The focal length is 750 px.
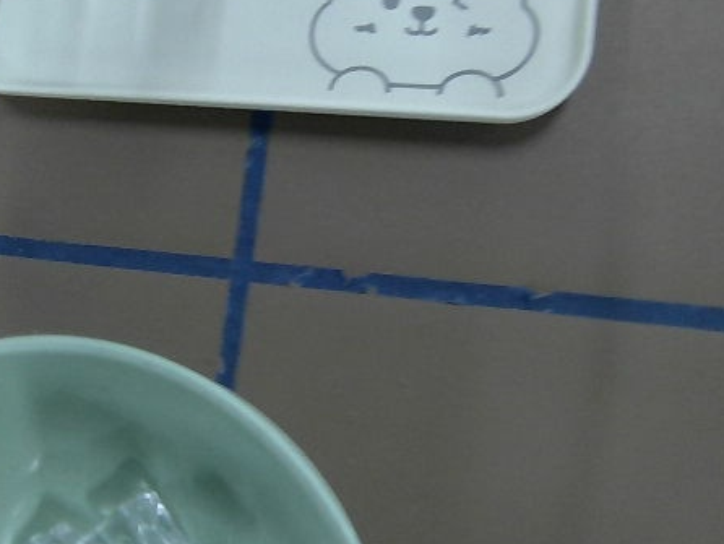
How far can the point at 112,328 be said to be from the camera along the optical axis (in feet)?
1.148

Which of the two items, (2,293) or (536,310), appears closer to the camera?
(536,310)

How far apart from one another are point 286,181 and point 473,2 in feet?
0.385

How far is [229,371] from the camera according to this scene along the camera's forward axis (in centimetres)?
34.0

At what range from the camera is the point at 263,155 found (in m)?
0.350

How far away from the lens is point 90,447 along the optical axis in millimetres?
189

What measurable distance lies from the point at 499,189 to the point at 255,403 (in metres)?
0.144

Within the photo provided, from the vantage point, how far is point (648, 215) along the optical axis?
1.062ft

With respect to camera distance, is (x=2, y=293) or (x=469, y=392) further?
(x=2, y=293)

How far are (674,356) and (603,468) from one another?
54 mm

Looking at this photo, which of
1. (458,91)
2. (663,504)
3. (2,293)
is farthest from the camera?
(2,293)

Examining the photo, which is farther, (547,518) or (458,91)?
(458,91)

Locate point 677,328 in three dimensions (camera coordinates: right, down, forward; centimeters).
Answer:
(13.0, 2.3, 31.7)

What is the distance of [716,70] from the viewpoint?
1.072ft

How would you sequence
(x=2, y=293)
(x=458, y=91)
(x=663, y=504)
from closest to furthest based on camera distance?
(x=663, y=504) < (x=458, y=91) < (x=2, y=293)

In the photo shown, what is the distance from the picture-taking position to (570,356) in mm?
321

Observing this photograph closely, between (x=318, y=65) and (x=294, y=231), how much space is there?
7.8cm

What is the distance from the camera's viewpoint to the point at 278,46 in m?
0.352

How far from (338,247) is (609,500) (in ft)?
0.508

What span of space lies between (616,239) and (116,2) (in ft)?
0.864

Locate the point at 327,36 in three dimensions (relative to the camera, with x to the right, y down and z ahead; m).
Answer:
(-0.016, -0.110, 0.350)

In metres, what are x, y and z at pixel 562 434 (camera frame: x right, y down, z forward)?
(0.083, 0.067, 0.319)

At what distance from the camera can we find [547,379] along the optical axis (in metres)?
0.322
